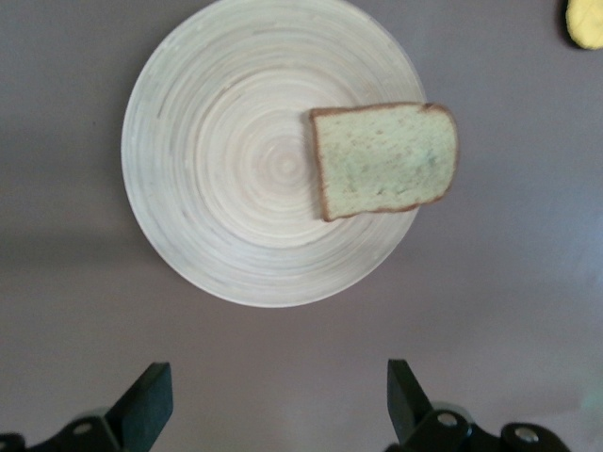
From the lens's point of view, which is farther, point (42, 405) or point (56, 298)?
point (42, 405)

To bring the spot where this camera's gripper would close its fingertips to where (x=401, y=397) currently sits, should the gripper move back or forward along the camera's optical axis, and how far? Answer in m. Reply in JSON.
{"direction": "back", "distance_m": 0.040}

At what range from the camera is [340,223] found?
1.364ft

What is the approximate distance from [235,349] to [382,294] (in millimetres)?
201

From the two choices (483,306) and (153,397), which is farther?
(483,306)

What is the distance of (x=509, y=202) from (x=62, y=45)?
529 mm

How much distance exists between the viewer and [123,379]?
41.7 centimetres

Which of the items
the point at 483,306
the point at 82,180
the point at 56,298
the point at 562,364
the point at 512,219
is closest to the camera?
the point at 82,180

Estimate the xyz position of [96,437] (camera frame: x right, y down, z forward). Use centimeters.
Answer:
(-5.7, 5.7, 9.9)

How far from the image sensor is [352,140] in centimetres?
36.3

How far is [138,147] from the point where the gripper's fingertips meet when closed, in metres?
0.239

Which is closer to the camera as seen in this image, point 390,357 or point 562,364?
point 390,357

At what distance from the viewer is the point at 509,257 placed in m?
0.527

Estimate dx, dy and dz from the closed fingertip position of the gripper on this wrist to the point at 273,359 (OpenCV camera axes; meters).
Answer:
(-0.029, 0.104, 0.304)

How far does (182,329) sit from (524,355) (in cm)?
55.7

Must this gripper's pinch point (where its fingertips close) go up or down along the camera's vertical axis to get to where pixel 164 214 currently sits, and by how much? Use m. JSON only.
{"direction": "up", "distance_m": 0.077}

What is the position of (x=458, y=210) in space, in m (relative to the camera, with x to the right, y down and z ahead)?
(0.200, -0.026, 0.473)

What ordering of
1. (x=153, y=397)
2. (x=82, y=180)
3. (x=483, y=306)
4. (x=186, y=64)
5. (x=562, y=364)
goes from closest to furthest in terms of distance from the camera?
(x=153, y=397) → (x=186, y=64) → (x=82, y=180) → (x=483, y=306) → (x=562, y=364)

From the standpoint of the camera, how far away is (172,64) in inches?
11.80

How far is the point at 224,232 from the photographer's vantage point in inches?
14.91

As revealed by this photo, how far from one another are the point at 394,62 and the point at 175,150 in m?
0.226

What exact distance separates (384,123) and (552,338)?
523mm

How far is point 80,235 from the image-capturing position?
354 mm

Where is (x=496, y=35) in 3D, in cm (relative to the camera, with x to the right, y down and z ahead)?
(21.5, -21.9, 40.7)

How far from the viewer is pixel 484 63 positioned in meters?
0.414

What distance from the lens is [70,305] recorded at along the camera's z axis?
372mm

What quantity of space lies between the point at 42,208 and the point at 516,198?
0.555 m
